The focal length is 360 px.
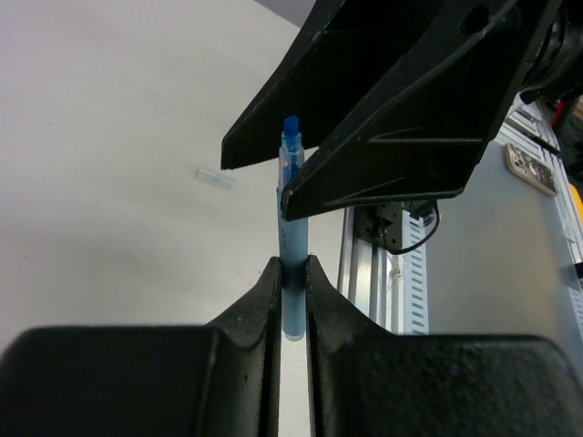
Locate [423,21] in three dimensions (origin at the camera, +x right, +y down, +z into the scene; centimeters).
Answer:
(5.0, -7.8, 13.9)

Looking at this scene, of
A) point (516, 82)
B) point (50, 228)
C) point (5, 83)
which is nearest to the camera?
point (516, 82)

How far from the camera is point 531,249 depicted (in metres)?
0.617

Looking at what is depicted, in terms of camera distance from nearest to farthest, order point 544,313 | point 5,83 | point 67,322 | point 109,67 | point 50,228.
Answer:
point 67,322, point 50,228, point 5,83, point 109,67, point 544,313

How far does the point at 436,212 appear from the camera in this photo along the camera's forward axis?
516 millimetres

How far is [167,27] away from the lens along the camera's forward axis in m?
0.436

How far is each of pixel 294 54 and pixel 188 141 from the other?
271mm

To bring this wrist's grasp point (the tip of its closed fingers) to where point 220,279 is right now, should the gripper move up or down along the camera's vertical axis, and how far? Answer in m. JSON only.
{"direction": "down", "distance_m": 0.038}

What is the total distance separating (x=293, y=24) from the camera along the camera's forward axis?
583mm

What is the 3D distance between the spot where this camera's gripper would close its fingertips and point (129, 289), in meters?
0.204

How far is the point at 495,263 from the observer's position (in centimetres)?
54.9

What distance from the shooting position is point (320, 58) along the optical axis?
0.462ft

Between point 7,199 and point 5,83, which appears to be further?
point 5,83

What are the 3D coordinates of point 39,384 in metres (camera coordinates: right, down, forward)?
(-0.023, 0.015, 0.031)

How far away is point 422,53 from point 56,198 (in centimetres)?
30.7

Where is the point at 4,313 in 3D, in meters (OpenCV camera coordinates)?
(-0.208, 0.066, 0.250)

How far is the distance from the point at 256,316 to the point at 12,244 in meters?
0.274

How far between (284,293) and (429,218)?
41.6cm

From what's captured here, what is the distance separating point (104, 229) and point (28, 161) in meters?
0.085

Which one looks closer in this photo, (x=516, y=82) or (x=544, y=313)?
(x=516, y=82)

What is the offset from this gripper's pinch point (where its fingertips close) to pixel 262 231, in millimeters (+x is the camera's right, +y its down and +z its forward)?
(-34, -6, 231)

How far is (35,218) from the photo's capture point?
11.18 inches

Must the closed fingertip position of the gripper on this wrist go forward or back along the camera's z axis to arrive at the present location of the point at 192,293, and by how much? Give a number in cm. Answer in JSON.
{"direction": "forward", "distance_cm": 16.9}

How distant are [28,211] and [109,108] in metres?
0.129

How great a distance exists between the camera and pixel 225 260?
0.346m

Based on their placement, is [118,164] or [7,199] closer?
[7,199]

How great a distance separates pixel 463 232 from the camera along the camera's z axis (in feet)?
1.785
